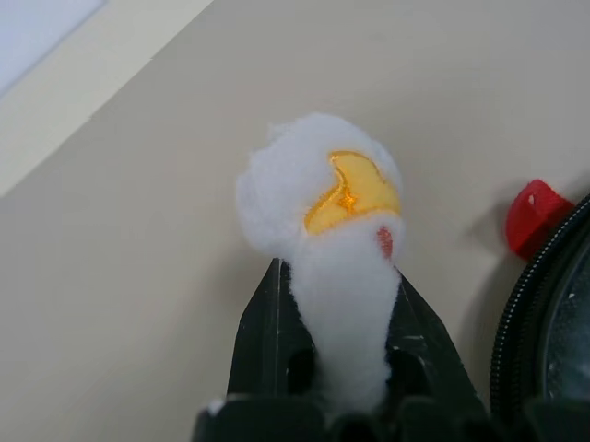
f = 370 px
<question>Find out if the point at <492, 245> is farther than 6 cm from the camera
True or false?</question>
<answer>True</answer>
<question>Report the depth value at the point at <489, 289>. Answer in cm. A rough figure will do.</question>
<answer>About 13 cm</answer>
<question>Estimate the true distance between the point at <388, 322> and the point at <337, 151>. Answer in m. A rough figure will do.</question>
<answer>About 0.04 m</answer>
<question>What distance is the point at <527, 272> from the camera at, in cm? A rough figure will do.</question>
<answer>About 12 cm</answer>
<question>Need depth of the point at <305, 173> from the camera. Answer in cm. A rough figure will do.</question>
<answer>About 8 cm</answer>
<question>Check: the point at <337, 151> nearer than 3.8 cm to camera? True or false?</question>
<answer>False</answer>
